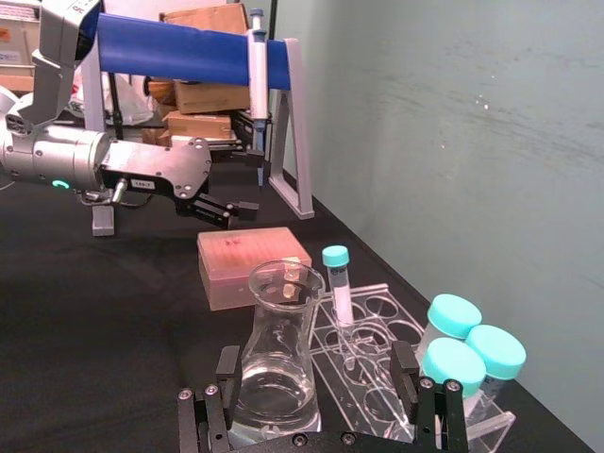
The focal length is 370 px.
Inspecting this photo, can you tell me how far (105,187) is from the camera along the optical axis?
0.352 metres

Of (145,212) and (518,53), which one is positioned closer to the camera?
(145,212)

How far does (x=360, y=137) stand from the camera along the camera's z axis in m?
1.193

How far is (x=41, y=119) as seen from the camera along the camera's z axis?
30.4 cm

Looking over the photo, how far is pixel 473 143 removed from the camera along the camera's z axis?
0.816 metres

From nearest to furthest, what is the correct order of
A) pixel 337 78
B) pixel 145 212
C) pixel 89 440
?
pixel 89 440 < pixel 145 212 < pixel 337 78

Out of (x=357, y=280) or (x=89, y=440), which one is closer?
(x=89, y=440)

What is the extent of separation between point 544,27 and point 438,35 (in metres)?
0.261

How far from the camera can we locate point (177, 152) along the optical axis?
361 millimetres

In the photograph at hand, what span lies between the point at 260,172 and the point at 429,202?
0.553m

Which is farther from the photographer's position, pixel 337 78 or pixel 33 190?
pixel 337 78

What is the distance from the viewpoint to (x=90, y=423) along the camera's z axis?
0.278 meters

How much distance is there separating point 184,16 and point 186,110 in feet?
1.427

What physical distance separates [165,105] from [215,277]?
6.818ft

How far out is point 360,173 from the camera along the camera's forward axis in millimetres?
1219

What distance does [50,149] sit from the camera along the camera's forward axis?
12.68 inches

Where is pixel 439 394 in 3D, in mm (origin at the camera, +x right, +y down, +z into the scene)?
(49, 60, 131)

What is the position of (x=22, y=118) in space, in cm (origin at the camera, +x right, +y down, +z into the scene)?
(-22.8, -9.0, 30.2)

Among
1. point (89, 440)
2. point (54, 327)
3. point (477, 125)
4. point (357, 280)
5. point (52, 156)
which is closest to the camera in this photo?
point (89, 440)

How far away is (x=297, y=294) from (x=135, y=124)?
3.943ft

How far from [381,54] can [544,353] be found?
2.817 ft

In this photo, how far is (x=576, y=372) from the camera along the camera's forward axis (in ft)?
2.203

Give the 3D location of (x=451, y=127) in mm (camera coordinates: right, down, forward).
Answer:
(354, -234, 866)
